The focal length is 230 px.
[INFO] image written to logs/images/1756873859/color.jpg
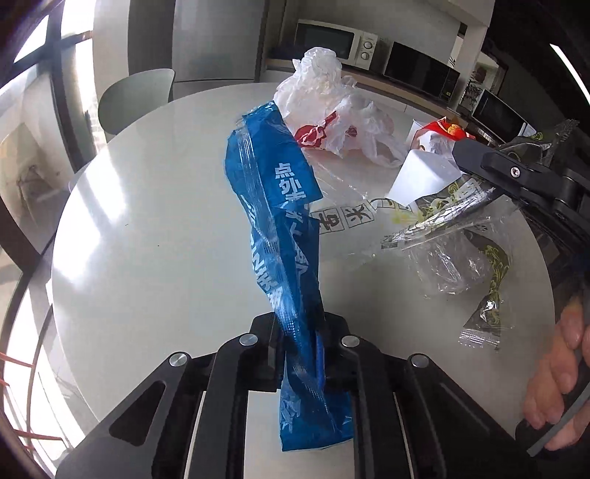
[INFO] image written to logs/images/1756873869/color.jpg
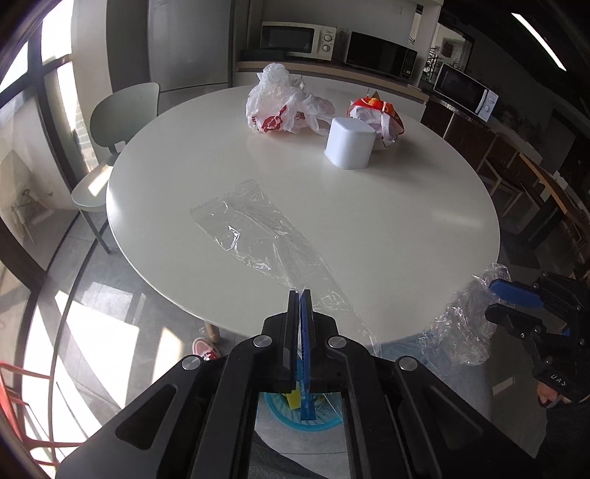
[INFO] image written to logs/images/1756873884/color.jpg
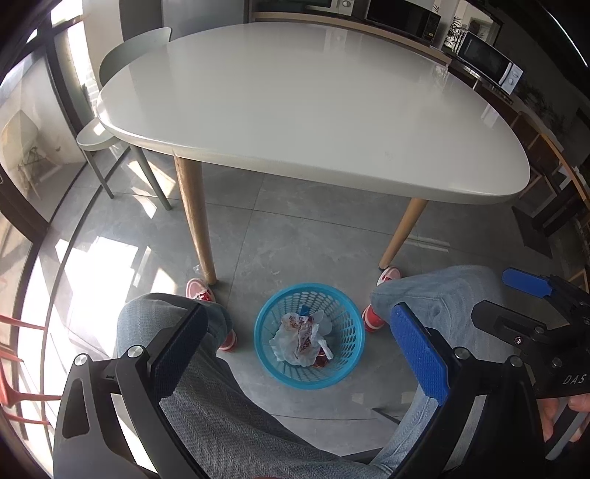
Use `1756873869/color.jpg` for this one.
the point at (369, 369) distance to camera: 6.3 centimeters
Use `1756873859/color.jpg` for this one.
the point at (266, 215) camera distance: 9.2 centimeters
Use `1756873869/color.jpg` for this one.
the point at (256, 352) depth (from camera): 7.2 centimeters
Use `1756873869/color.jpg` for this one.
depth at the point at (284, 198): 25.2 centimeters
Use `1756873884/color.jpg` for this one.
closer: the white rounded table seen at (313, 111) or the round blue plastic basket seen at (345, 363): The white rounded table
